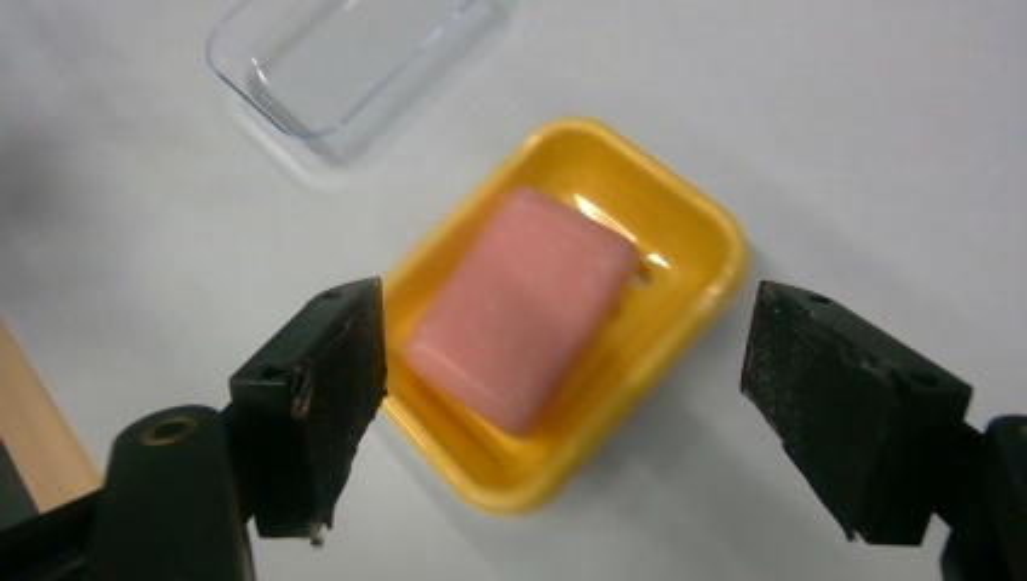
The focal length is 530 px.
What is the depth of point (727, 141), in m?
0.23
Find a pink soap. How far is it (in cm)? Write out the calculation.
Pixel: (534, 286)
Edge pixels: (460, 397), (580, 216)
Size in pixels = sqrt((580 - 460)^2 + (397 - 216)^2) = 217 px
True size ≈ 7.3 cm
Depth = focal length * true size / size in pixels = 530 * 7.3 / 217 = 17.8 cm
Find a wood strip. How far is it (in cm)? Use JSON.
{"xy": [54, 466], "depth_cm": 22.4}
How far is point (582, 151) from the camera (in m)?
0.20
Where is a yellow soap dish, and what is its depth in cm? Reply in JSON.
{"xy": [575, 160], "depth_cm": 20.8}
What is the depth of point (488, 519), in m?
0.19
